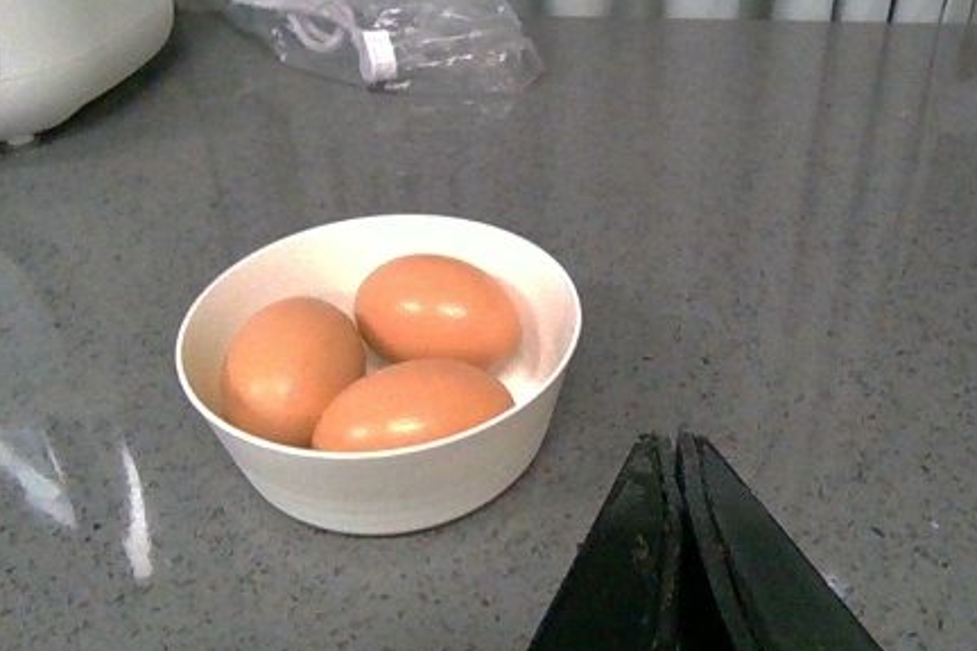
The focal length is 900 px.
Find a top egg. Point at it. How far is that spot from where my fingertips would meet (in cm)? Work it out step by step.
Where the fingertips would meet: at (649, 462), depth ≈ 10.0 cm
Top egg: at (424, 306), depth ≈ 29.3 cm
Ahead = object depth - fingertip depth = 29.3 - 10.0 = 19.3 cm
Right of the fingertips ≈ -5.8 cm
Down from the fingertips ≈ -0.7 cm
Total distance = √(ahead² + right² + down²) = √(19.3² + (-5.8)² + (-0.7)²) = 20.2 cm
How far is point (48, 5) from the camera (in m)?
0.437
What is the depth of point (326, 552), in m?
0.256
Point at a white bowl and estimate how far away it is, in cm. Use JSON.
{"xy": [412, 487], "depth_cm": 23.7}
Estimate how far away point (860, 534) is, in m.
0.265
